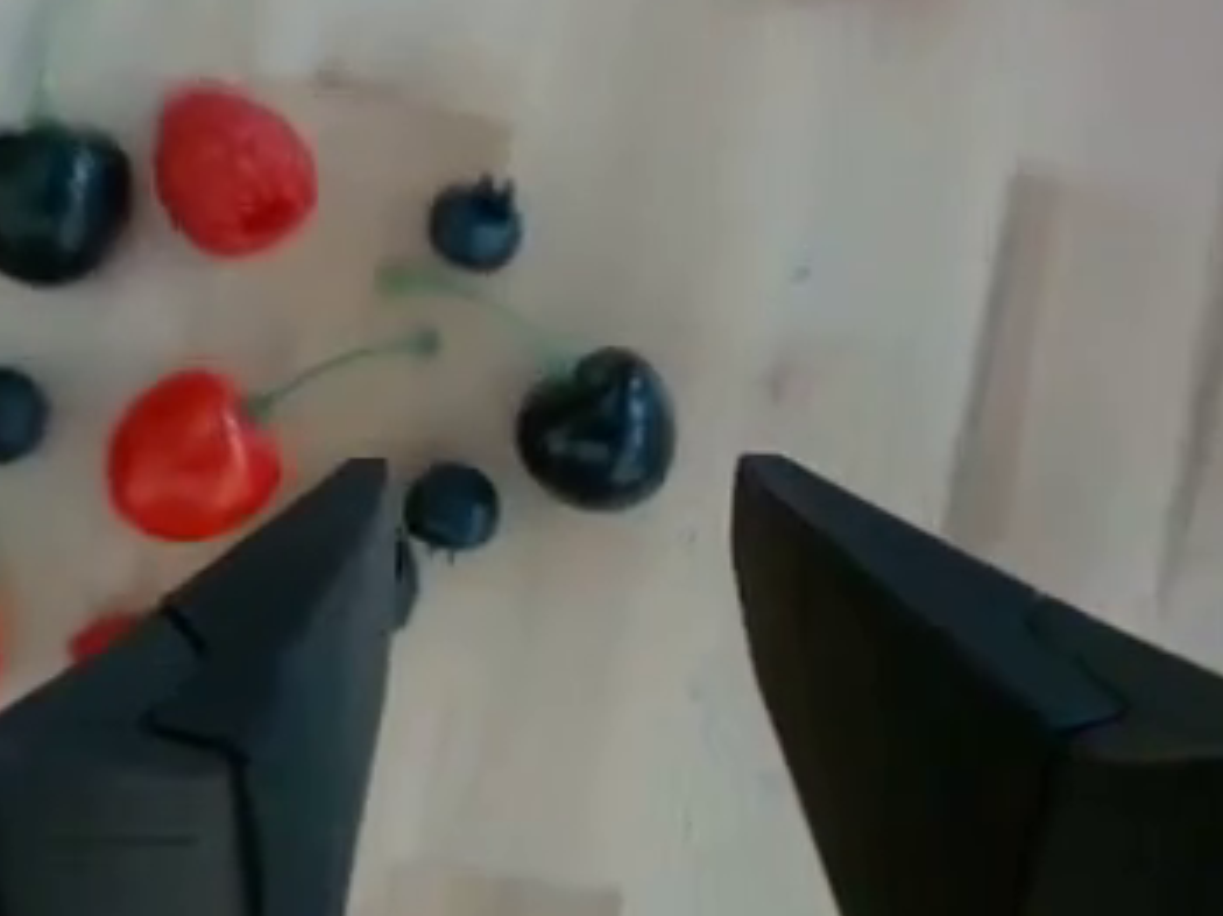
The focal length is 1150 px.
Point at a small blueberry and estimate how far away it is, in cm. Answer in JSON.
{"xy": [456, 508], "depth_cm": 18.1}
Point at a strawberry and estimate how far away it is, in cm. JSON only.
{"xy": [228, 173], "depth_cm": 16.6}
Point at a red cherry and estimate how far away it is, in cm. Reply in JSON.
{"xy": [190, 452], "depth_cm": 16.4}
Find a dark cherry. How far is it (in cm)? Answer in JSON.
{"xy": [595, 424], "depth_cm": 17.9}
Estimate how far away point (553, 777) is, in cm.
19.1
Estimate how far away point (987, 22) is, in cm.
19.9
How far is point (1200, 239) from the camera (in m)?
0.205
